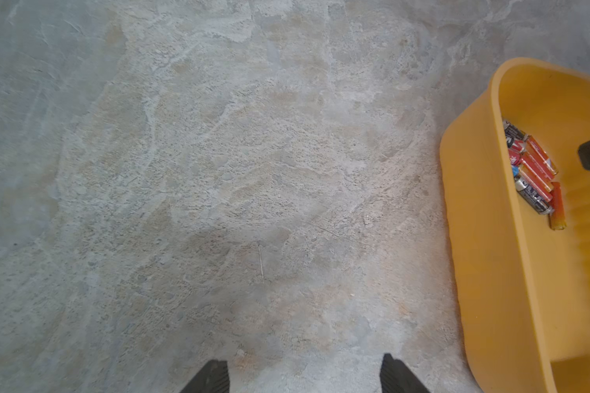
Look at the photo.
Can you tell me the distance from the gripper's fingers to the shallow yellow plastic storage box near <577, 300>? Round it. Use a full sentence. The separation between the fingertips and the shallow yellow plastic storage box near <577, 300> measures 27 centimetres.
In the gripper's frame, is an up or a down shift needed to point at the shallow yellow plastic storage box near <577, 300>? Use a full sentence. For pointing at the shallow yellow plastic storage box near <577, 300>, the required vertical shift in gripper coordinates is down.
